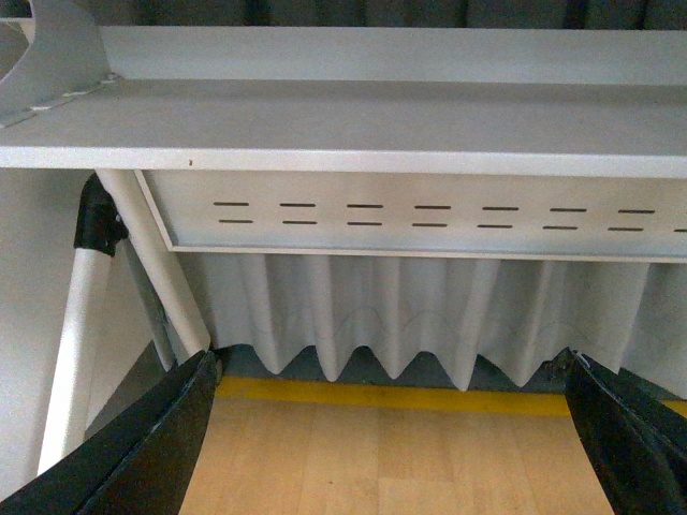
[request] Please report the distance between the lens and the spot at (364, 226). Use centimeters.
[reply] I'd say 60.6 centimeters.
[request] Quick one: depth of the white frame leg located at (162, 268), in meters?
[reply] Depth: 0.574 meters.
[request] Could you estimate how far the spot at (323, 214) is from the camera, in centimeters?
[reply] The camera is 59.3 centimeters from the spot at (323, 214).
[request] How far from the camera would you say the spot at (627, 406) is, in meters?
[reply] Somewhere near 0.078 meters.
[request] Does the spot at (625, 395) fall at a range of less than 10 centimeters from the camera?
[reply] yes
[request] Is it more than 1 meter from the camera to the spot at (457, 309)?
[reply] no
